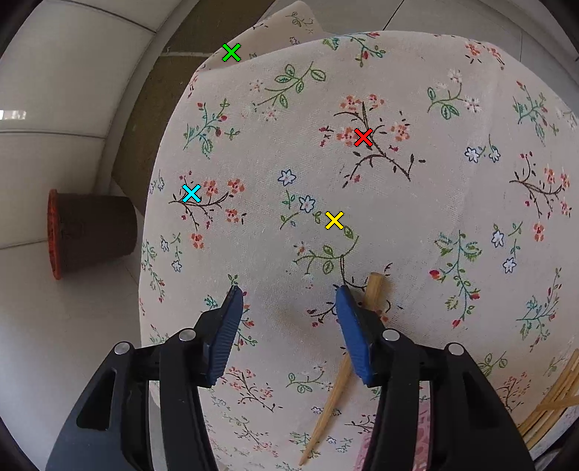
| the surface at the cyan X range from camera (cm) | 13.8 |
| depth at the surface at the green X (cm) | 11.6 |
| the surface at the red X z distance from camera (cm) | 10.6 |
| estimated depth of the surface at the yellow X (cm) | 11.5 |
